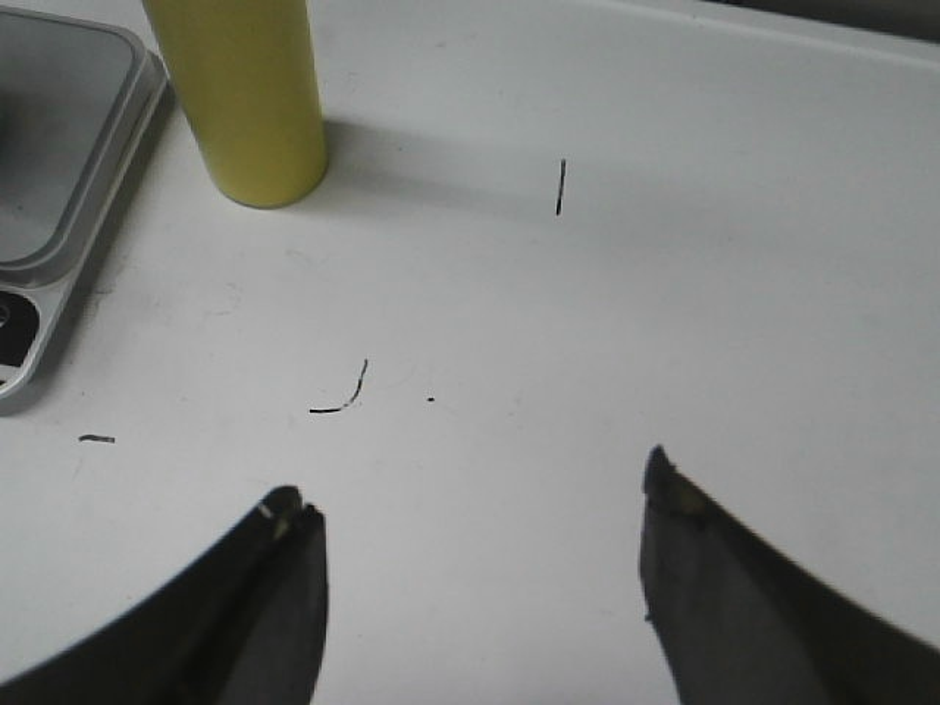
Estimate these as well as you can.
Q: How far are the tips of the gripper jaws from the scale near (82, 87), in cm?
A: approximately 34.2 cm
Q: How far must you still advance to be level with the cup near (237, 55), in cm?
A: approximately 20.9 cm
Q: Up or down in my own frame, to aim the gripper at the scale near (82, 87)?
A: up
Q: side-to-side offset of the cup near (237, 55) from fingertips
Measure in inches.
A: left by 3.7 in
